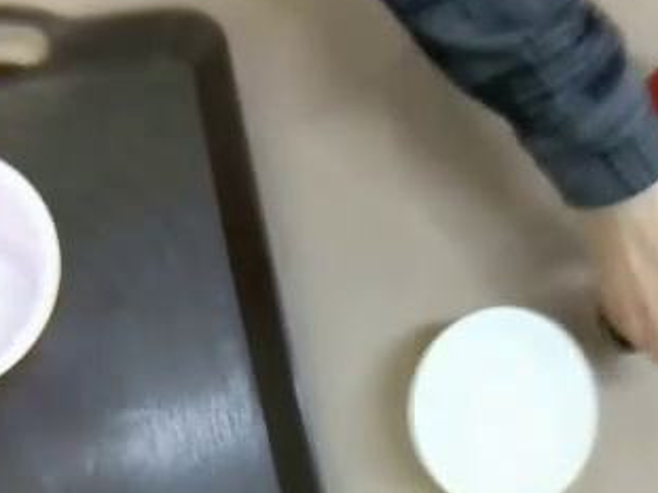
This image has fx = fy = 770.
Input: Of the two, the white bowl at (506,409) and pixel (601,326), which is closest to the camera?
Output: The white bowl at (506,409) is in front.
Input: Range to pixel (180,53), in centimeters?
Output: Roughly 44.4cm.
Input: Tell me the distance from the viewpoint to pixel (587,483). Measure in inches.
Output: 18.1in from the camera.
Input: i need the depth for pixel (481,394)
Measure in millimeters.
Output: It's roughly 403mm from the lens.
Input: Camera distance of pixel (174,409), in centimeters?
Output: Around 39.8cm.
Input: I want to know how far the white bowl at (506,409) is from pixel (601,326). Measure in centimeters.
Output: Looks like 11.9cm.
